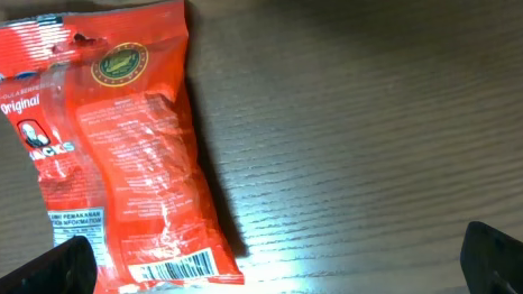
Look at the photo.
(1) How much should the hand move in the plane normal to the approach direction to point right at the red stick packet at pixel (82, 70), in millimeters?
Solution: left 95 millimeters / up 22 millimeters
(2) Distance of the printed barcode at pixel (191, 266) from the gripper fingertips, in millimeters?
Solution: 112 millimeters
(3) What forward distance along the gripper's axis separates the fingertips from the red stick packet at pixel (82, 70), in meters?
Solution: 0.105 meters
